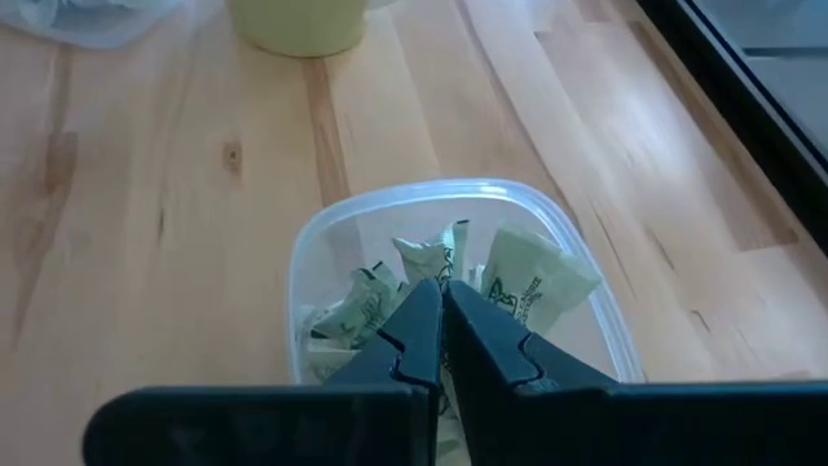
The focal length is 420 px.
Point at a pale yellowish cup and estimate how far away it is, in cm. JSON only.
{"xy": [298, 27], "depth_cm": 20.2}
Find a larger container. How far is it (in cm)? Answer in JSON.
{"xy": [397, 209], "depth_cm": 12.6}
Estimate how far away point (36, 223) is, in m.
0.155
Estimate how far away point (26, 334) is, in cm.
13.7
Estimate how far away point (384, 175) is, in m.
0.191
